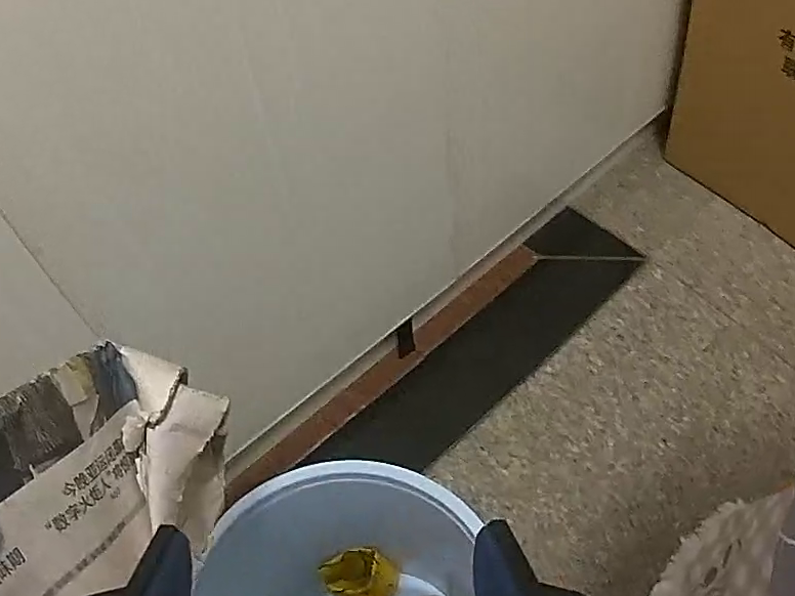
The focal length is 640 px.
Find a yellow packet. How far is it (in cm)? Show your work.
Location: (360, 575)
Edge pixels: (324, 583), (399, 573)
Span in the image = sqrt((399 - 324)^2 + (583 - 573)^2) = 76 px
Real span: about 7.7 cm
Depth = focal length * real span / span in the image = 640 * 7.7 / 76 = 64.8 cm
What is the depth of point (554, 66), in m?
0.628
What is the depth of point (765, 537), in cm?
32.1
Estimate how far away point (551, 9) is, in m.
0.561
